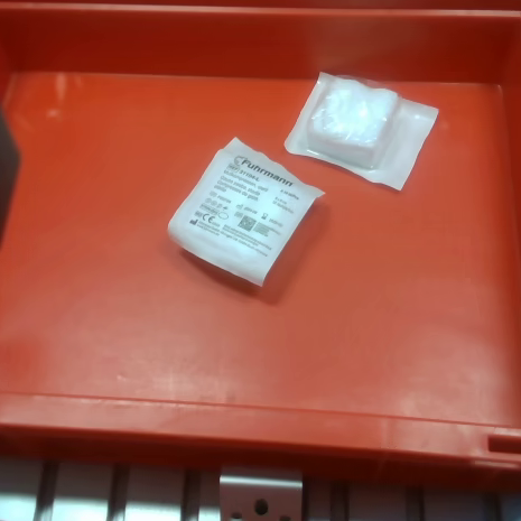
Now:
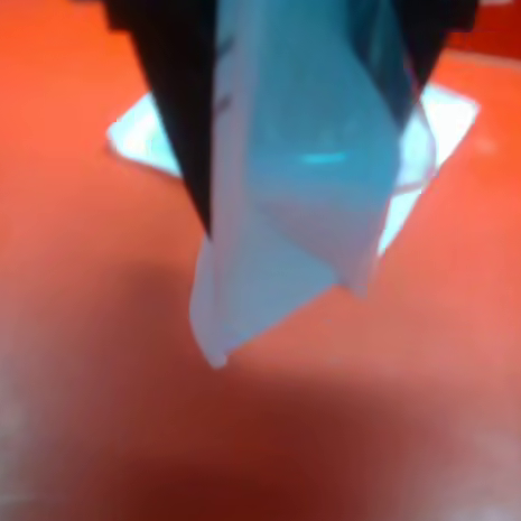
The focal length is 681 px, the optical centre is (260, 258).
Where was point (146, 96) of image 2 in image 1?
[294, 127]
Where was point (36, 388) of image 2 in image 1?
[285, 249]
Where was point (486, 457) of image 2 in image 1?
[456, 250]
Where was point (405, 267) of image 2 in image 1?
[417, 184]
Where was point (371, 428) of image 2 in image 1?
[412, 246]
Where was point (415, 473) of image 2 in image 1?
[430, 258]
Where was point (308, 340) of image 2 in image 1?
[383, 218]
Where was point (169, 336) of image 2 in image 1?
[329, 224]
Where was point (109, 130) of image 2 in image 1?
[281, 144]
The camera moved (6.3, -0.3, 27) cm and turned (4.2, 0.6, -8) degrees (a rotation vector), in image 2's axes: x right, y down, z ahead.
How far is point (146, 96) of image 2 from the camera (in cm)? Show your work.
Match in image 1: (294, 127)
Lens distortion: small
Without the rotation = (294, 127) rotated by (-4.2, -0.6, 8) degrees = (301, 183)
Shift in x = 301 - 146 = 155 px
Pixels from centre = 301 - 260 = 41 px
Depth = (focal length × move right - pixels from centre × move ahead) / shift = (681 × 6.3 - 41 × 27) / 155 = (4290.3 - 1107) / 155 = 3183.3 / 155 = 20.5 cm
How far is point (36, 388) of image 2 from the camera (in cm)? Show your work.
Match in image 1: (285, 249)
Lens distortion: small
Without the rotation = (285, 249) rotated by (-4.2, -0.6, 8) degrees = (275, 302)
Shift in x = 275 - 36 = 239 px
Pixels from centre = 275 - 260 = 15 px
Depth = (focal length × move right - pixels from centre × move ahead) / shift = (681 × 6.3 - 15 × 27) / 239 = (4290.3 - 405) / 239 = 3885.3 / 239 = 16.3 cm
